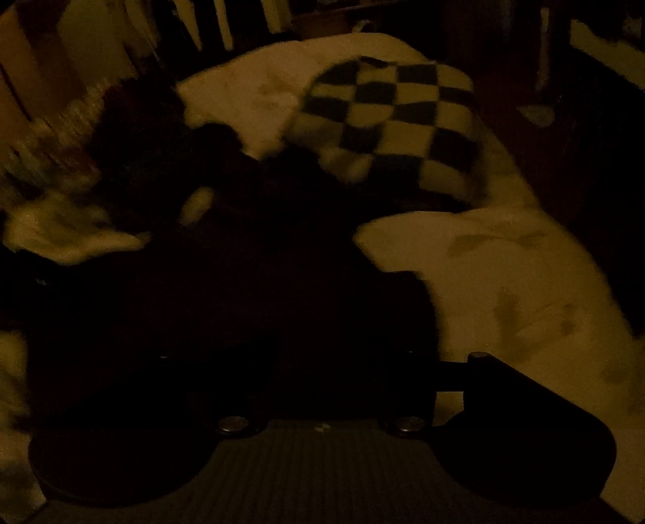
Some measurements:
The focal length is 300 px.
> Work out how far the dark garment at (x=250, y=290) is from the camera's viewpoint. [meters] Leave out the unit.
0.286
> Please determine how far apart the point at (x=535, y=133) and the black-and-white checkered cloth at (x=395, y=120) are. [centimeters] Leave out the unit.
127.3
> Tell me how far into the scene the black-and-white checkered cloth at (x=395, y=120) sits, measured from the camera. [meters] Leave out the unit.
0.298
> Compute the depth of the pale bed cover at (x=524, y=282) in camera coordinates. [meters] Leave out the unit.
0.160
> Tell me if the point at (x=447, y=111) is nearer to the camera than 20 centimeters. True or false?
false
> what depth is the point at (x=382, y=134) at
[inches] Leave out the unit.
11.6
